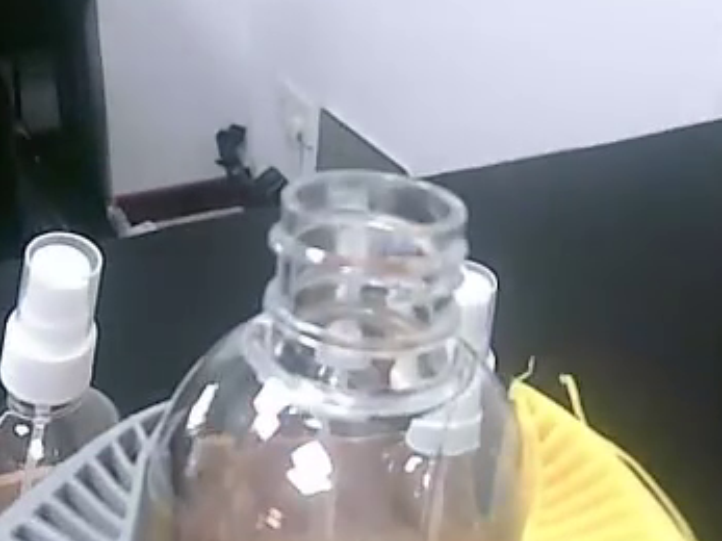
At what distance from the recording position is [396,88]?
1.420 m

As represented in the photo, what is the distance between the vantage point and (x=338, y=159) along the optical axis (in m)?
1.668

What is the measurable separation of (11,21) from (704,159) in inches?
59.61

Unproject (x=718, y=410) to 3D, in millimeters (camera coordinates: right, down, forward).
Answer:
(163, 64, 443)

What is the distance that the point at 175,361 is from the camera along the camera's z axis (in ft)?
1.453

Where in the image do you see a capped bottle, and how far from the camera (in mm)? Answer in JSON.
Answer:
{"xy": [48, 371], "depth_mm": 219}

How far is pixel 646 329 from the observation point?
49.5 cm

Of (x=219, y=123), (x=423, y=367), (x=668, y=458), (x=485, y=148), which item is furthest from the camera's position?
(x=219, y=123)

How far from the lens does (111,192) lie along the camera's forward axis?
2.099 m

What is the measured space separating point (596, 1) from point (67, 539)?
3.283ft

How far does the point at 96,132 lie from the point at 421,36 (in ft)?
2.986

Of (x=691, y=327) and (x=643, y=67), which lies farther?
(x=643, y=67)

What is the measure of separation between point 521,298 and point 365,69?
104.2 cm

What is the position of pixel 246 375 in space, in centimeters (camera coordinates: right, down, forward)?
(-1.2, 1.1, 10.1)

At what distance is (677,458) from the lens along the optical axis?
414 mm

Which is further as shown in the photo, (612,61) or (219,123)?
(219,123)

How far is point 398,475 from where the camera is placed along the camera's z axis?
97 millimetres

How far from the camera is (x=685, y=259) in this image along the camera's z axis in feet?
1.839
